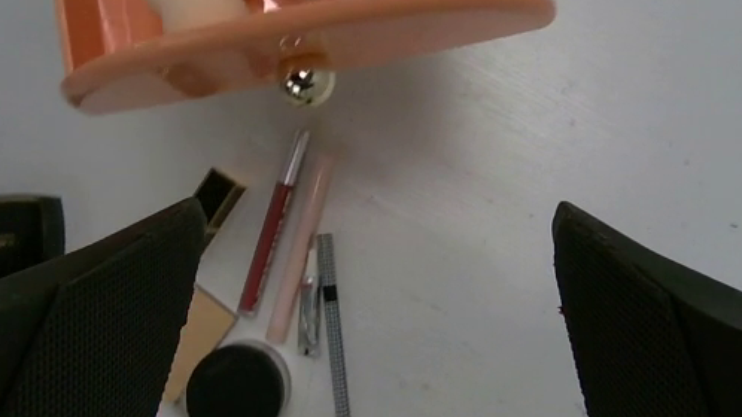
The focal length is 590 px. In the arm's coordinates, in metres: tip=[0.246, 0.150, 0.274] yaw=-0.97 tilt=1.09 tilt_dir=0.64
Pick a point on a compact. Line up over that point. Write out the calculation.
Compact: at (237, 392)
Where the gripper would land: (414, 245)
Error right in the image: about -0.111 m
Error up in the image: about -0.095 m
Image right, in the arm's axes = (cos(yaw), sin(yaw)) = (cos(-0.97), sin(-0.97)) = (0.565, -0.825)
Image up, in the arm's axes = (-sin(yaw), cos(yaw)) = (0.825, 0.565)
Move = error right * image right + error up * image up = -0.111 * (0.565, -0.825) + (-0.095) * (0.825, 0.565) = (-0.141, 0.038) m
Target = tip + move = (0.246, 0.150) + (-0.141, 0.038) = (0.105, 0.188) m
Length of the move = sqrt((-0.141)^2 + 0.038^2) = 0.146 m
Lined up before the move (within 0.02 m)? 0.146 >= 0.02, so no
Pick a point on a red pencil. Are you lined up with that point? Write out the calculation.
Red pencil: at (276, 212)
Where the gripper would land: (414, 245)
Error right in the image: about -0.095 m
Error up in the image: about 0.021 m
Image right, in the arm's axes = (cos(yaw), sin(yaw)) = (cos(-0.97), sin(-0.97)) = (0.565, -0.825)
Image up, in the arm's axes = (-sin(yaw), cos(yaw)) = (0.825, 0.565)
Move = error right * image right + error up * image up = -0.095 * (0.565, -0.825) + 0.021 * (0.825, 0.565) = (-0.036, 0.090) m
Target = tip + move = (0.246, 0.150) + (-0.036, 0.090) = (0.210, 0.240) m
Length of the move = sqrt((-0.036)^2 + 0.090^2) = 0.097 m
Lined up (within 0.02 m)? 0.097 >= 0.02, so no
